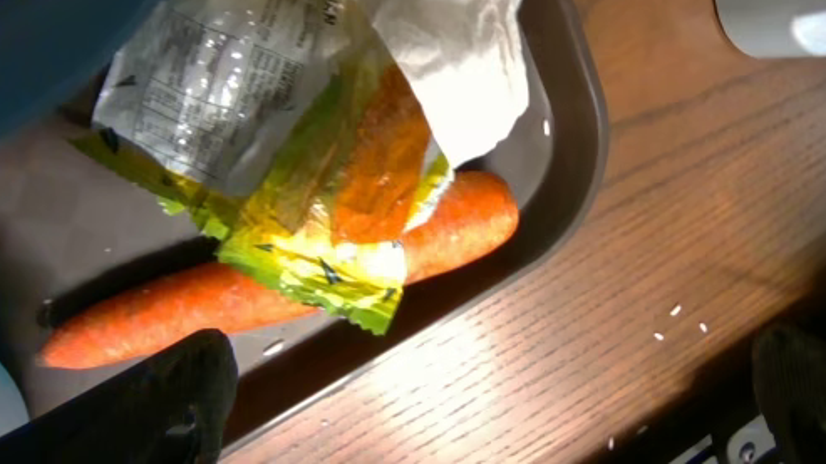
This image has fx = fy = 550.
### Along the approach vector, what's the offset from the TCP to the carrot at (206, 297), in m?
0.045 m

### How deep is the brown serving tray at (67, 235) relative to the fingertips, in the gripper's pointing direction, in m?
0.052 m

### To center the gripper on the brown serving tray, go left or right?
left

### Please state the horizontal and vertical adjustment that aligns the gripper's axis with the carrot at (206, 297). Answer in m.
left: 0.077 m and down: 0.025 m

